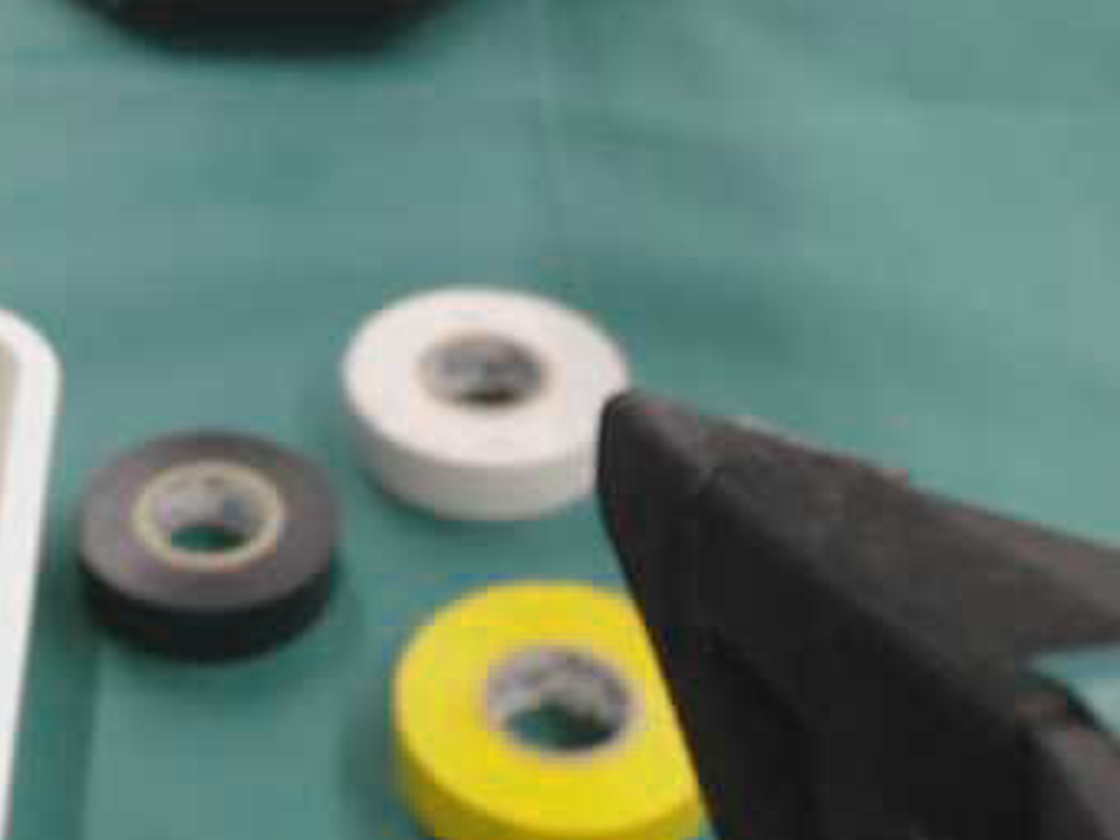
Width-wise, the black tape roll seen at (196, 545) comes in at 6.3 cm.
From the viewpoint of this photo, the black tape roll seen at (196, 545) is 54.7 cm away.
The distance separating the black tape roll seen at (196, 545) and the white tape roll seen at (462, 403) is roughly 9.4 cm.
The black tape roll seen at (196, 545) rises 1.8 cm from the work surface.
